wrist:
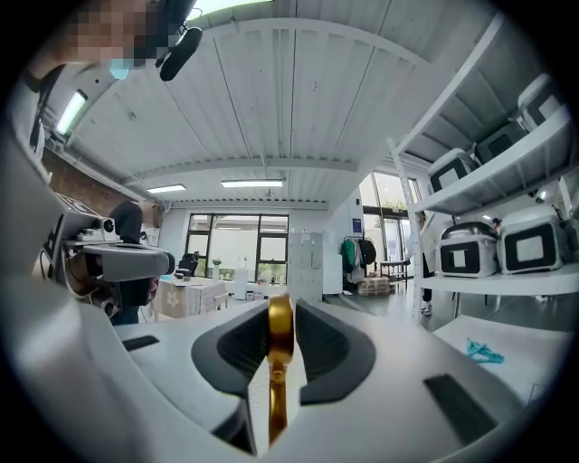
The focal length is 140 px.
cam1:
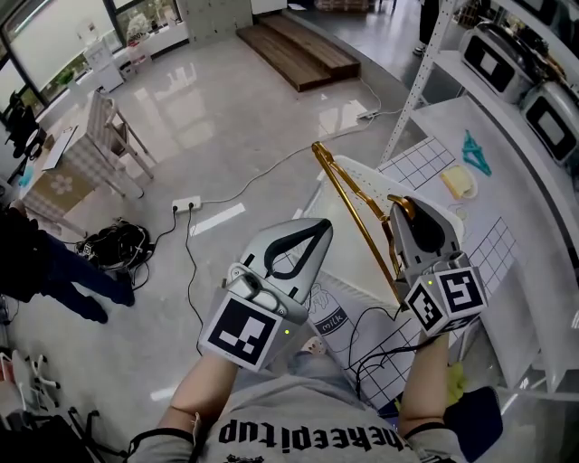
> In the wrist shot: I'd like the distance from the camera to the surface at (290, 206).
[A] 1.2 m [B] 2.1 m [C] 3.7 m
C
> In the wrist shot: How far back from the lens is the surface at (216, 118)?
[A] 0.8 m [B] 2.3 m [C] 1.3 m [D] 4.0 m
C
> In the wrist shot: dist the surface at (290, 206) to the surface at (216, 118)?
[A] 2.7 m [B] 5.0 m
A
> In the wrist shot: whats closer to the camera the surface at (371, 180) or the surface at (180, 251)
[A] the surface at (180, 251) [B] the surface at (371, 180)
A
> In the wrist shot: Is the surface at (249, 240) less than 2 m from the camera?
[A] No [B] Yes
A
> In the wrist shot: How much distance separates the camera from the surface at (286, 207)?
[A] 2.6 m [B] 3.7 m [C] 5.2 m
B
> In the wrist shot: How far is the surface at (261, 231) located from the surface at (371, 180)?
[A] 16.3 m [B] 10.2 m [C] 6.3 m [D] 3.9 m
D
